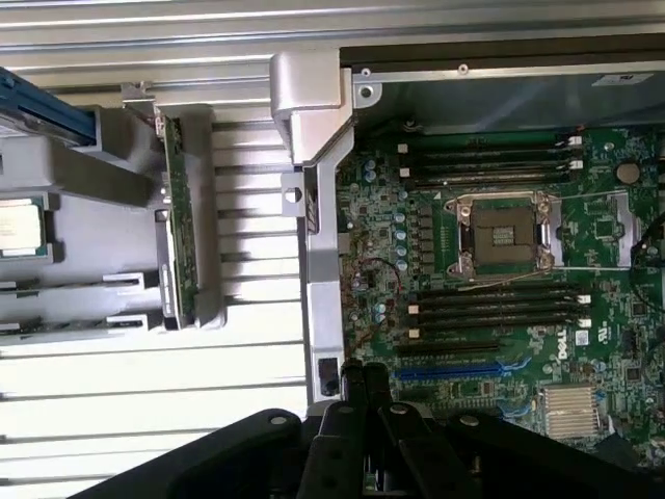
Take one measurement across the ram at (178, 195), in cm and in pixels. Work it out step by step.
Real size ≈ 15.9 cm
Edges: (172, 118), (189, 322)
Size in the image = sqrt((189 - 172)^2 + (322 - 118)^2) = 205 px
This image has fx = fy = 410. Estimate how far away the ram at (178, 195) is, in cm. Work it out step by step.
Depth = focal length * real size / size in the image = 410 * 15.9 / 205 = 31.8 cm
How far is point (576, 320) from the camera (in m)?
0.354
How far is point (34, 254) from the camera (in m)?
0.356
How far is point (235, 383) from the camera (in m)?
0.379
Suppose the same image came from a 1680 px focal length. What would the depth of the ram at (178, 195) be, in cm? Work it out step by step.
Depth = focal length * real size / size in the image = 1680 * 15.9 / 205 = 130.3 cm
